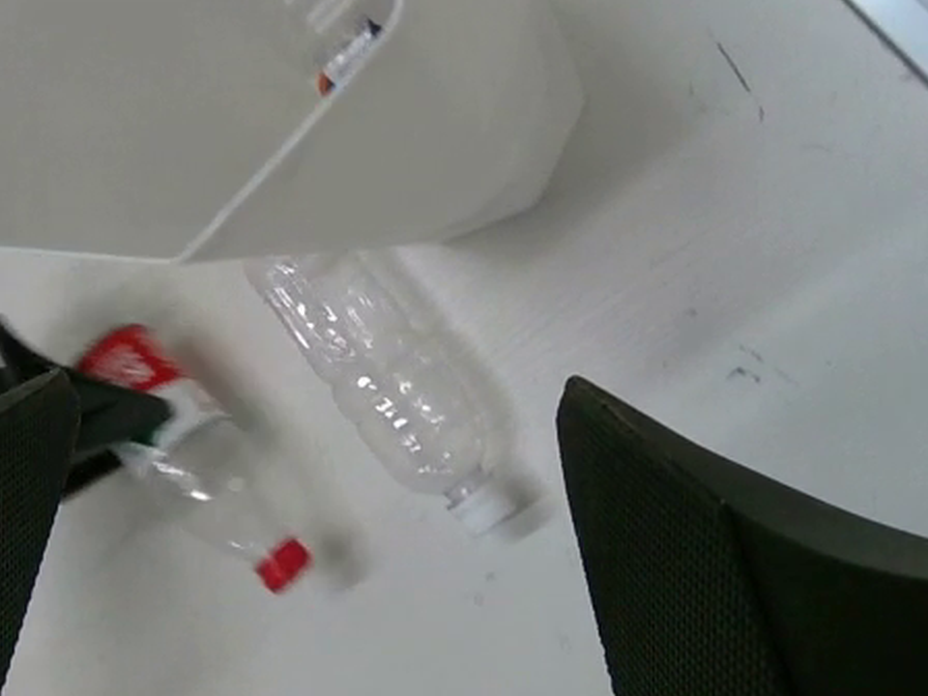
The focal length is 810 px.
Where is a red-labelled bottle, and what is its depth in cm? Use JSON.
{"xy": [189, 465], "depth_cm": 52.2}
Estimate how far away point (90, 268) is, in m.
0.63
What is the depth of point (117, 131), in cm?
33.7
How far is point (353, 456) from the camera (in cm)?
51.9
